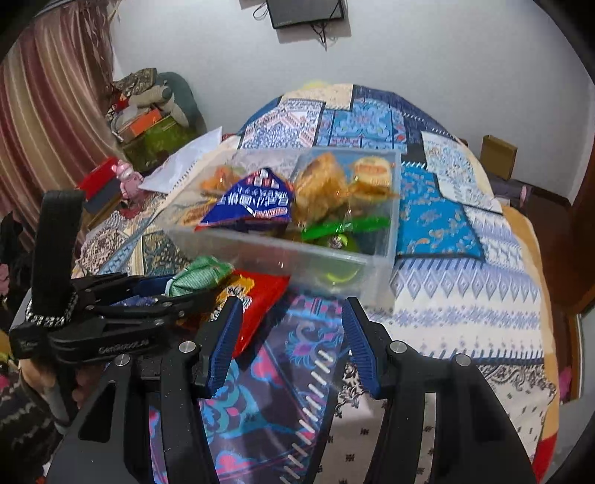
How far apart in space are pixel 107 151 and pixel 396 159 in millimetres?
1931

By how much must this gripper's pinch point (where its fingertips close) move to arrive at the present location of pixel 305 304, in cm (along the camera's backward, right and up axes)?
(-7.8, 1.3, -1.6)

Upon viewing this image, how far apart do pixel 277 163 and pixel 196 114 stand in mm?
1469

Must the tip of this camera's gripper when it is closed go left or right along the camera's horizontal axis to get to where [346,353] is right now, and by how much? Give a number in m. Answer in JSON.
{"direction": "right", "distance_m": 0.044}

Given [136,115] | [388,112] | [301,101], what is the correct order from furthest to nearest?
1. [136,115]
2. [301,101]
3. [388,112]

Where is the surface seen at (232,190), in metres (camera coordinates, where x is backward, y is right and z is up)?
(-0.215, -0.056, 0.055)

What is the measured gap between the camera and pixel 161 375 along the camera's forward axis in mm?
58

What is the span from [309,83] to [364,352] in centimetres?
144.7

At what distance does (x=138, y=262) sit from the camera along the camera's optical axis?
303mm

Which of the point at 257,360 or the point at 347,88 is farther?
the point at 347,88

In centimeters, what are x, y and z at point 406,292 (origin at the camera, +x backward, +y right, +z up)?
(-19.5, 10.9, -4.3)

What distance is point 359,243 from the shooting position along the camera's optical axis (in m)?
0.201

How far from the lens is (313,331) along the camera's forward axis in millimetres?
187

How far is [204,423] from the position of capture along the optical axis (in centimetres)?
13.7

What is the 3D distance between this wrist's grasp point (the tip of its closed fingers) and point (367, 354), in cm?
6.1

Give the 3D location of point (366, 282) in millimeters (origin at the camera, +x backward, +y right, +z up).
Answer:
(-165, 57, -26)

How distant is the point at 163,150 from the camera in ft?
3.580

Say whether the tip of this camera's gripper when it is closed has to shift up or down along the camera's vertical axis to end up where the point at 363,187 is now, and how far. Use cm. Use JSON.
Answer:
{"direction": "up", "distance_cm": 8.4}

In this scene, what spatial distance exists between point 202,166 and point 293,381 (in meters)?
0.475

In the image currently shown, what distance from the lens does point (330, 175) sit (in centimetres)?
18.5

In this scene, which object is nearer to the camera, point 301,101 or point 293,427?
point 293,427

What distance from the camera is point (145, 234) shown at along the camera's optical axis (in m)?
0.347

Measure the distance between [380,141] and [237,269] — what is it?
0.385 m

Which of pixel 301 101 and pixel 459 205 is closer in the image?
pixel 459 205

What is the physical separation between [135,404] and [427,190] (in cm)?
36.4

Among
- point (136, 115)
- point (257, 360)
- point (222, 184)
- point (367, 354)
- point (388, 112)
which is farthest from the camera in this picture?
point (136, 115)

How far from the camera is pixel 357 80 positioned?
1.012 m
